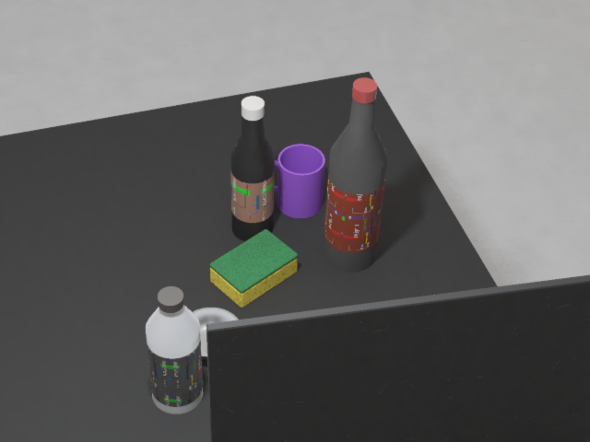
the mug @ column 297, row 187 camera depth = 162 centimetres
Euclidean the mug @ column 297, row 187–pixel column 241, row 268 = 16 centimetres
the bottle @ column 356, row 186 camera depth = 147 centimetres
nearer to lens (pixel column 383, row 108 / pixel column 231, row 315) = pixel column 231, row 315
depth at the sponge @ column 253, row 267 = 154 centimetres
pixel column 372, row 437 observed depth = 99 centimetres
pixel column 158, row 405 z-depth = 141 centimetres
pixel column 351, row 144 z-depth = 145 centimetres
